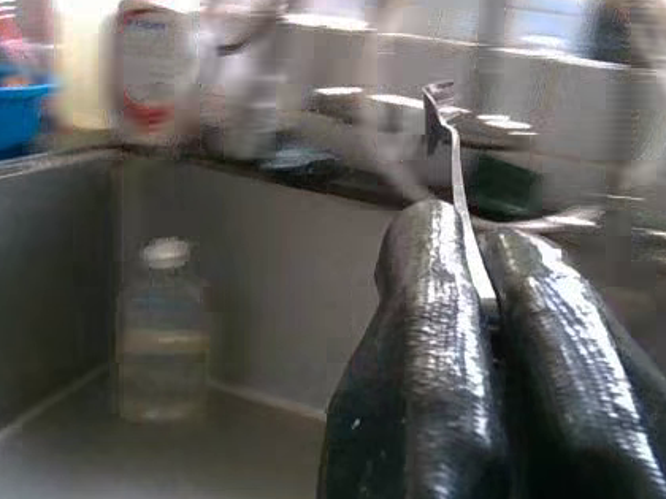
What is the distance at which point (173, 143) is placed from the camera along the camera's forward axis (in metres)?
0.617

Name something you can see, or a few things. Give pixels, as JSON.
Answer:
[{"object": "utensil", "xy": [454, 198]}]

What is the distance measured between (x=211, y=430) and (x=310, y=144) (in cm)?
28.8

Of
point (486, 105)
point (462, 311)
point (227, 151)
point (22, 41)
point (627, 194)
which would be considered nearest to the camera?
point (462, 311)

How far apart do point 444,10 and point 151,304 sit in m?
0.374

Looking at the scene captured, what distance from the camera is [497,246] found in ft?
0.277

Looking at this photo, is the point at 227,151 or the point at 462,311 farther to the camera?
the point at 227,151

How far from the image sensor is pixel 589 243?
1.240 feet

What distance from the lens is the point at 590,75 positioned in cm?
51.1

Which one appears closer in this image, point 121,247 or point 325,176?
point 325,176

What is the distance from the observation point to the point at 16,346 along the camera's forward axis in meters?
0.560

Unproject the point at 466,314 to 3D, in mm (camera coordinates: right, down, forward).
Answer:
(14, 7, 65)

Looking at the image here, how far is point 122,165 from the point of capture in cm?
63.4

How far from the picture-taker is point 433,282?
0.069 m

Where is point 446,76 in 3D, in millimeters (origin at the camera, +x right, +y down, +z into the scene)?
(100, -153, 552)

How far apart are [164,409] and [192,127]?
10.66 inches

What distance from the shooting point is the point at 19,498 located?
1.683 feet
